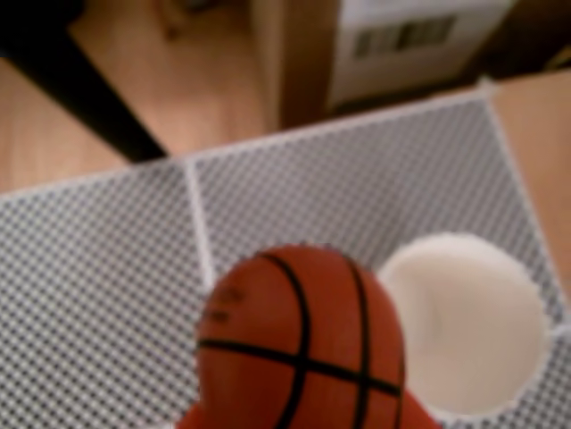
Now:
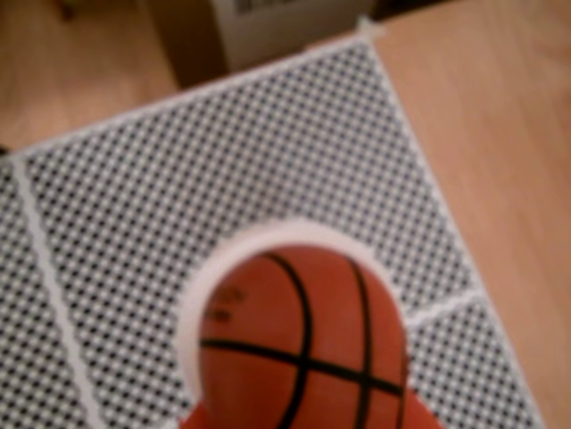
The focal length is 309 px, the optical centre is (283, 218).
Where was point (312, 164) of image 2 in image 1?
[429, 194]
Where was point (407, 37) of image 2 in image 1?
[519, 97]
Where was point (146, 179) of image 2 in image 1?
[289, 189]
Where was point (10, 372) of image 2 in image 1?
[160, 333]
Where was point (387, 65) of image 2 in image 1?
[501, 119]
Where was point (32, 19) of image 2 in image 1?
[139, 34]
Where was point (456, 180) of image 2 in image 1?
[556, 226]
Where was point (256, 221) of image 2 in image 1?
[376, 235]
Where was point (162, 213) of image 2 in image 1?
[299, 219]
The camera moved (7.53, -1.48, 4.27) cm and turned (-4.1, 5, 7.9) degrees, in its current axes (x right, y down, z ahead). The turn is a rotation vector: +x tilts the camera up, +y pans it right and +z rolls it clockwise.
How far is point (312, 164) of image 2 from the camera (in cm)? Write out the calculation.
In image 1: (429, 194)
Lens distortion: small
Without the rotation = (429, 194) rotated by (4.1, -5, -7.9) degrees = (393, 155)
Shift in x = 393 − 312 = 81 px
Pixels from centre = 393 − 283 = 110 px
Depth = (focal length × move right − pixels from centre × move ahead) ÷ shift = (309 × 7.53 − 110 × 4.27) ÷ 81 = (2326.77 − 469.7) ÷ 81 = 1857.07 ÷ 81 = 22.9 cm
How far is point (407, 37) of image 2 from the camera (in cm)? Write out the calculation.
In image 1: (519, 97)
Lens distortion: small
Without the rotation = (519, 97) rotated by (4.1, -5, -7.9) degrees = (467, 50)
Shift in x = 467 − 407 = 60 px
Pixels from centre = 467 − 283 = 184 px
Depth = (focal length × move right − pixels from centre × move ahead) ÷ shift = (309 × 7.53 − 184 × 4.27) ÷ 60 = (2326.77 − 785.68) ÷ 60 = 1541.09 ÷ 60 = 25.7 cm
